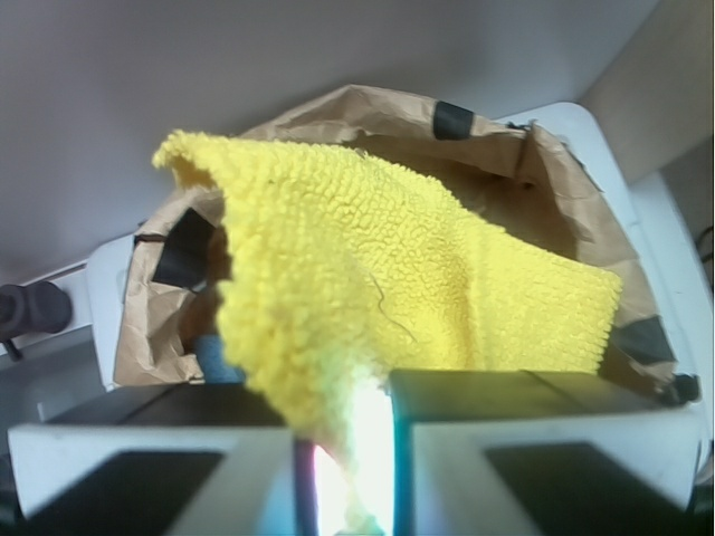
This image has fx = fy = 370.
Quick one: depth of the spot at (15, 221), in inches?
About 8.8 inches.
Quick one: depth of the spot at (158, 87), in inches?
About 6.5 inches.
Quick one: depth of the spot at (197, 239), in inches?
About 7.1 inches.
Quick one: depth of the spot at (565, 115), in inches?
About 10.5 inches.
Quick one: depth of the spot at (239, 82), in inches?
About 6.9 inches.
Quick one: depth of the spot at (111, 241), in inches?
About 11.0 inches.
